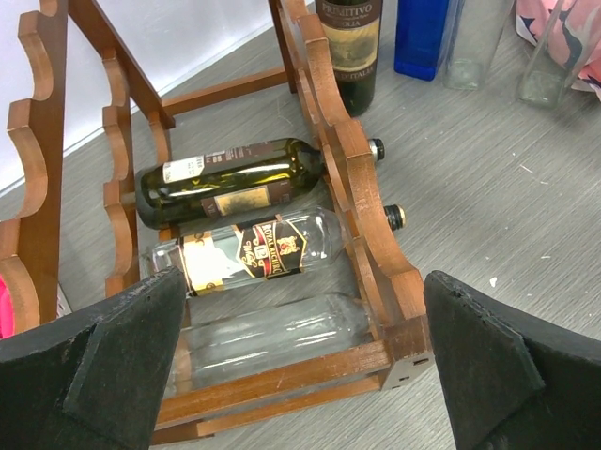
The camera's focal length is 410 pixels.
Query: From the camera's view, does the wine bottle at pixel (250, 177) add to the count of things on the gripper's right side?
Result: no
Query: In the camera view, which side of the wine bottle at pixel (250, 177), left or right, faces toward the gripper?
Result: right
